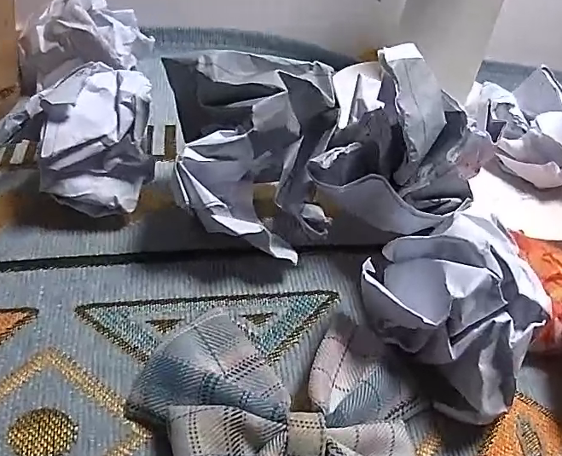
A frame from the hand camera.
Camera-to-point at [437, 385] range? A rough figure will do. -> 0.15 m
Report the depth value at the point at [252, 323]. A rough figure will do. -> 0.17 m
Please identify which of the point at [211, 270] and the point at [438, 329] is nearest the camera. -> the point at [438, 329]
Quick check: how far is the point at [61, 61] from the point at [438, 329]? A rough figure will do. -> 0.21 m
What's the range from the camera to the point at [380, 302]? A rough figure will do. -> 0.14 m
